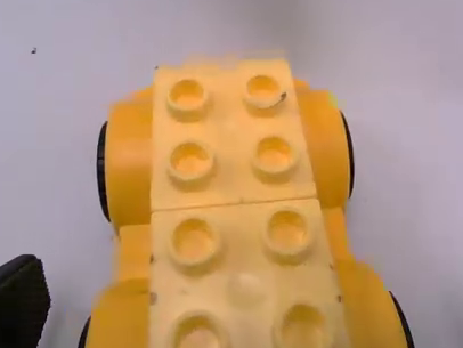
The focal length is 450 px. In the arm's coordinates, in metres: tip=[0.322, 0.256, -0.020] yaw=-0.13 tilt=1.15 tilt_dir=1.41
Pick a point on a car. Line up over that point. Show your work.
Car: at (234, 234)
Where the gripper would land: (260, 277)
Error right in the picture ~ -0.005 m
Error up in the picture ~ 0.001 m
Picture right, in the arm's axes = (cos(yaw), sin(yaw)) = (cos(-0.13), sin(-0.13)) = (0.992, -0.130)
Picture up, in the arm's axes = (-sin(yaw), cos(yaw)) = (0.130, 0.992)
Move = error right * picture right + error up * picture up = -0.005 * (0.992, -0.130) + 0.001 * (0.130, 0.992) = (-0.005, 0.002) m
New position = tip + move = (0.322, 0.256) + (-0.005, 0.002) = (0.317, 0.258) m
Distance to move = sqrt((-0.005)**2 + 0.002**2) = 0.005 m
Lined up already (within 0.02 m)? 0.005 < 0.02, so yes
